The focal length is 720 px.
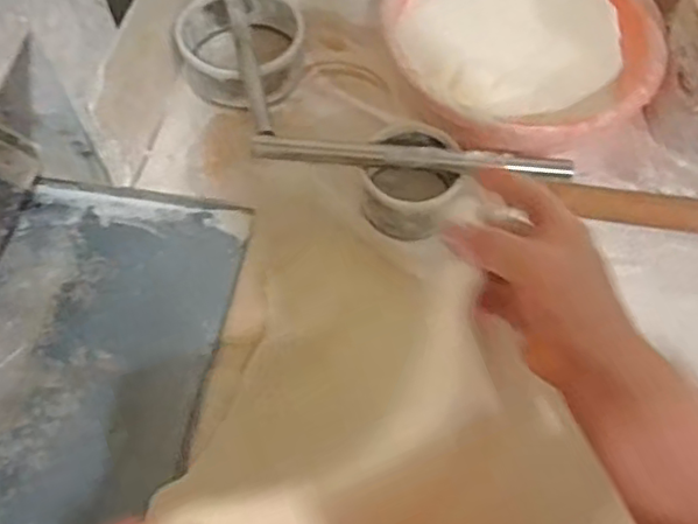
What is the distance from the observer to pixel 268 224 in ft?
2.25

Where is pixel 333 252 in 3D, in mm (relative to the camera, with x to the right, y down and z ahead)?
(-13, -9, 674)

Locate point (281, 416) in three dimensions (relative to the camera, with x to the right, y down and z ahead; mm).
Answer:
(-56, 129, 613)

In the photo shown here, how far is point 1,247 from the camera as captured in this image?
2.165ft

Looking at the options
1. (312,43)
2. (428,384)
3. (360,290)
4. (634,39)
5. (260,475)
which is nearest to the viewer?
(428,384)

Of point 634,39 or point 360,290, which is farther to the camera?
point 634,39

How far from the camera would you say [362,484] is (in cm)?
37.5

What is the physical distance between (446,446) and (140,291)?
360 millimetres

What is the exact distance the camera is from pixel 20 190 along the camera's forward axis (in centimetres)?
67.6

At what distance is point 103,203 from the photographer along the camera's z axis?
704 millimetres

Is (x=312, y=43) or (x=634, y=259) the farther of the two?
(x=312, y=43)

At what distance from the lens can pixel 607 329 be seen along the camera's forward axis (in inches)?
15.03

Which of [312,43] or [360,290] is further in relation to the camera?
[312,43]

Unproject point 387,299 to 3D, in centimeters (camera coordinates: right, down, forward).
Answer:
(3.5, 3.4, 65.0)

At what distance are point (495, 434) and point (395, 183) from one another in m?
0.33

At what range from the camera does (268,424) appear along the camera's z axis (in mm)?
609

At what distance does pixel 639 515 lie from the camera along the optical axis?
15.34 inches

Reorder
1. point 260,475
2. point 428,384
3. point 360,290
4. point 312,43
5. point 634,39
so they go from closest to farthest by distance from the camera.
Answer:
point 428,384
point 260,475
point 360,290
point 634,39
point 312,43

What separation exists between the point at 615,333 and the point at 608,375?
2.3cm

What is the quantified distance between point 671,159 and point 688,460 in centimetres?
46.3

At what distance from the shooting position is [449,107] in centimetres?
65.2

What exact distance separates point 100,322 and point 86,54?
0.742 feet

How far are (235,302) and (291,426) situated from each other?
12.0 cm
